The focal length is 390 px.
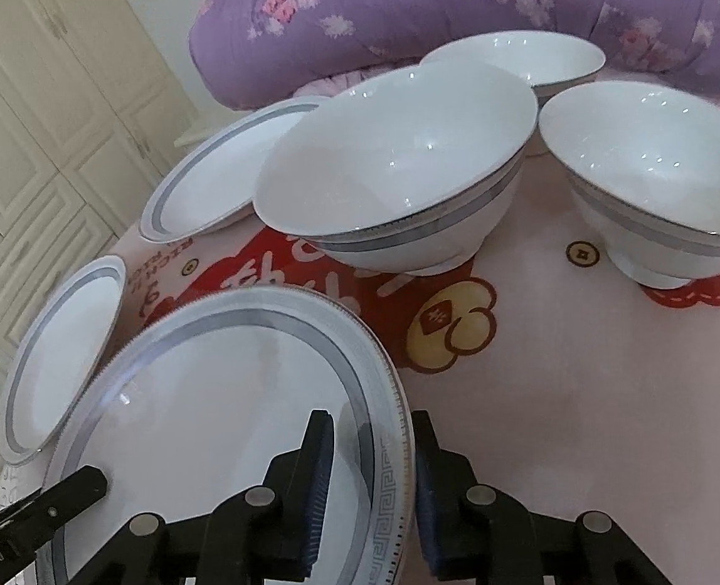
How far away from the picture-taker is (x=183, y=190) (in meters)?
0.340

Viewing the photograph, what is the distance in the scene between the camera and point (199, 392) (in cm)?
16.1

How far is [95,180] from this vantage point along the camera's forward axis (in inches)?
54.54

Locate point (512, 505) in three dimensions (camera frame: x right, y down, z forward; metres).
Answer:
(0.032, 0.044, 0.068)

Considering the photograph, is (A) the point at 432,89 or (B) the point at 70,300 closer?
(A) the point at 432,89

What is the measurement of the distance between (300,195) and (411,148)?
0.064m

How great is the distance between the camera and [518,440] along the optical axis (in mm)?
119

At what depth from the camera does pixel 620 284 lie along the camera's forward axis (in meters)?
0.139

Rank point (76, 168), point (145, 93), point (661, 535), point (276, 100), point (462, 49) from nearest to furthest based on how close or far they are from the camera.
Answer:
point (661, 535) < point (462, 49) < point (276, 100) < point (76, 168) < point (145, 93)

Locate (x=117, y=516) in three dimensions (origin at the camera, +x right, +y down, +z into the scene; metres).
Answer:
(-0.118, 0.105, 0.135)

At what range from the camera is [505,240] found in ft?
0.578

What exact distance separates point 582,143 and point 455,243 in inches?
2.93

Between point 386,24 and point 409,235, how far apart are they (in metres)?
0.466

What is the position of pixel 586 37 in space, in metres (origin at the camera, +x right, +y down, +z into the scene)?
(0.275, -0.324, 0.340)

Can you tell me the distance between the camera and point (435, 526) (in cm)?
6.8

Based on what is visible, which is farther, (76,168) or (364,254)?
(76,168)

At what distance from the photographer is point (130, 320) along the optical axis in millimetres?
259

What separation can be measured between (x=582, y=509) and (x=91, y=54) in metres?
2.086

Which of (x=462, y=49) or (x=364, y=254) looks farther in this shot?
(x=462, y=49)

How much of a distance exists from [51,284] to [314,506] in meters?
1.796

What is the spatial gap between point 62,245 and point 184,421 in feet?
5.567

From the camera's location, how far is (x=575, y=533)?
60mm

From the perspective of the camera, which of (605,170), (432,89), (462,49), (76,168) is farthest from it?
(76,168)
